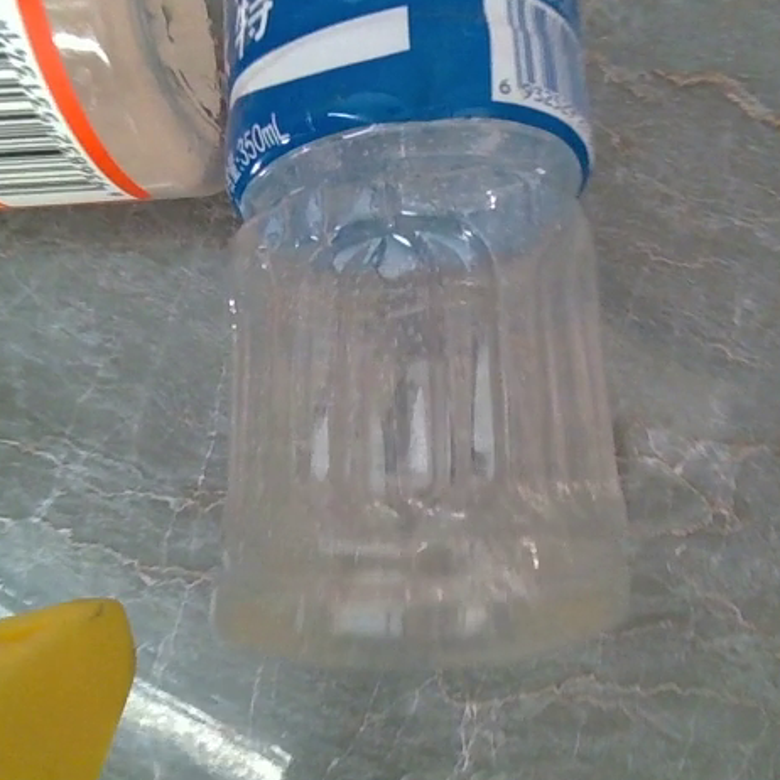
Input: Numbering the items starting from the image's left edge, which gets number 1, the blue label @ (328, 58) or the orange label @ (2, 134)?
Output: The orange label.
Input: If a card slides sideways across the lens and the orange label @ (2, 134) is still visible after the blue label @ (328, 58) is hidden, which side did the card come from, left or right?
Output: Right.
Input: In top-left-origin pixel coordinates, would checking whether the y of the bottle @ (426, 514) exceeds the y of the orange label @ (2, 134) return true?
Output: Yes.
